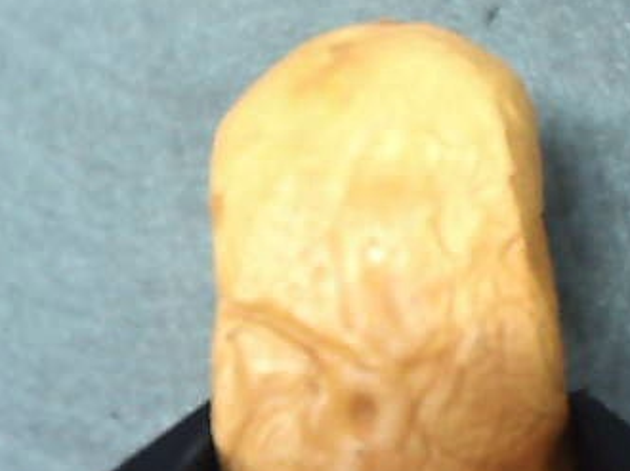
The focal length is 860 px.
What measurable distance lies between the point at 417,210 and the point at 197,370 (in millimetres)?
68

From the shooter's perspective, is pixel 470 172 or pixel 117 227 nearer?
pixel 470 172

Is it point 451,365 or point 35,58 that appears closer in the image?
point 451,365

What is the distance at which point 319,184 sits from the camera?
0.103 meters

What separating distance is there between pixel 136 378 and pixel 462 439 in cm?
7.4

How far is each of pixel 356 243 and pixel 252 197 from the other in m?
0.015

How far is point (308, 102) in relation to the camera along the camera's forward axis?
108 mm

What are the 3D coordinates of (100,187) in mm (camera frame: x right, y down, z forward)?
(-38, -9, 158)

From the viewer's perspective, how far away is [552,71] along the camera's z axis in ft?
0.498

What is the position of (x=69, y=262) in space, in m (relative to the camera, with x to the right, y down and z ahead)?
(-0.043, 0.005, 0.158)

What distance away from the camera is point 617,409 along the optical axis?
14.4cm

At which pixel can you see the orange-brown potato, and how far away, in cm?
[382, 317], 9.7 cm

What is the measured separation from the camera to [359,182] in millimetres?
102

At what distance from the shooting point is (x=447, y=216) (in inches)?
3.94

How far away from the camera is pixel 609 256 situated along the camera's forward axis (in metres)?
0.147

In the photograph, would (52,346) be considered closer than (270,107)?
No

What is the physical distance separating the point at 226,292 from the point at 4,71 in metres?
0.080

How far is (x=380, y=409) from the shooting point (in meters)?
0.096
